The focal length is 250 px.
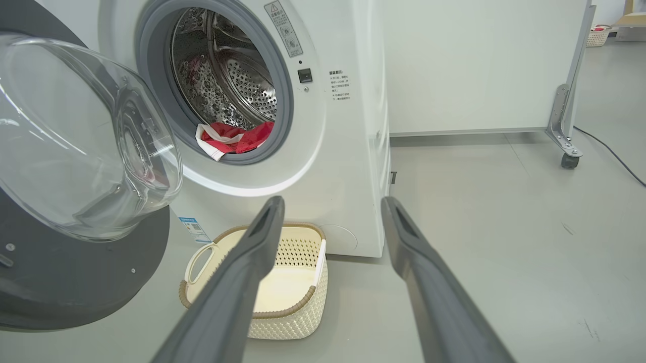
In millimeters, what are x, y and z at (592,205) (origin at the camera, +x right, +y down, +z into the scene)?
(603, 57, 525)

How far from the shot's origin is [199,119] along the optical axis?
0.515m

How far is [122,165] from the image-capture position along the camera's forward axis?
29.5 centimetres

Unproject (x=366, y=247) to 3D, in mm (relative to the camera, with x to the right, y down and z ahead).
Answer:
(91, 137, 502)

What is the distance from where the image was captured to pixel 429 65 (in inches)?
28.55

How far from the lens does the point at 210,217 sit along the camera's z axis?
1.890 ft

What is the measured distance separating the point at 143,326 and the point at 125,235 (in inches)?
13.12

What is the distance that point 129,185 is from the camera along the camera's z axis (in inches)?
11.50

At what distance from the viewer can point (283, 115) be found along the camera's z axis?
0.386m

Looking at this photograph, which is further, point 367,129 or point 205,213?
point 205,213

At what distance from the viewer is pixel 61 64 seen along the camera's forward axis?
261mm

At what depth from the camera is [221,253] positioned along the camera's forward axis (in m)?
0.514

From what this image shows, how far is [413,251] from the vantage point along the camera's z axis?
72 mm

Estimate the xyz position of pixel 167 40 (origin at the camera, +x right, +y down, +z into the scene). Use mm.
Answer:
(-275, -252, 439)

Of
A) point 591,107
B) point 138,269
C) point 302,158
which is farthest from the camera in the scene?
point 591,107

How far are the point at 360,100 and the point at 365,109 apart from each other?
1.5cm

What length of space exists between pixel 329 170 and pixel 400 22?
54.2cm

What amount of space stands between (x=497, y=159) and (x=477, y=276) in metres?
0.435

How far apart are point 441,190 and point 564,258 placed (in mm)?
287

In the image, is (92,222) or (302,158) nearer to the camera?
(92,222)

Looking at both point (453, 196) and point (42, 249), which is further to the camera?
point (453, 196)

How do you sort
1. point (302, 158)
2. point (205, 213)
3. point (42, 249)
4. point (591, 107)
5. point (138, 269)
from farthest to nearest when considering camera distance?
point (591, 107)
point (205, 213)
point (302, 158)
point (138, 269)
point (42, 249)

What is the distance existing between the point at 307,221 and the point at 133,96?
0.342m
